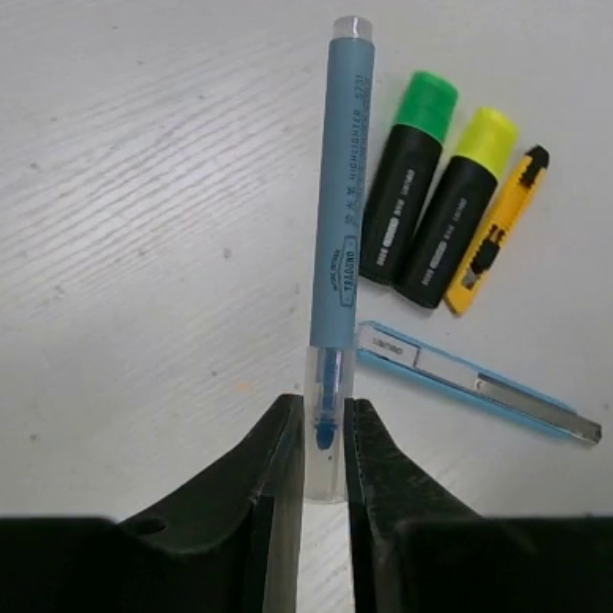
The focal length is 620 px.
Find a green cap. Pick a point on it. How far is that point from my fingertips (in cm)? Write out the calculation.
Where the fingertips would meet: pixel (324, 409), depth ≈ 14.9 cm
Green cap: pixel (429, 98), depth ≈ 29.1 cm
Forward = object depth - fingertip depth = 29.1 - 14.9 = 14.2 cm
Right of the fingertips ≈ 4.4 cm
Down from the fingertips ≈ -13.2 cm
Total distance = √(forward² + right² + down²) = √(14.2² + 4.4² + (-13.2)²) = 19.9 cm
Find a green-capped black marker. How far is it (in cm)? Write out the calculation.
Pixel: (412, 151)
Opposite edges: (377, 169), (429, 186)
Span in the image = √((429 - 377)² + (186 - 169)²) = 55 px
Actual span ≈ 2.6 cm
Depth = focal length · actual span / span in the image = 620 · 2.6 / 55 = 29.3 cm
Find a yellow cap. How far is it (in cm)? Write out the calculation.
Pixel: (489, 137)
Opposite edges: (467, 127), (509, 152)
Span in the image = √((509 - 467)² + (152 - 127)²) = 49 px
Actual span ≈ 2.4 cm
Depth = focal length · actual span / span in the image = 620 · 2.4 / 49 = 30.4 cm
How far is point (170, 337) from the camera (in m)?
0.251
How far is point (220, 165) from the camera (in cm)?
26.8
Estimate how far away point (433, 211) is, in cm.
29.0
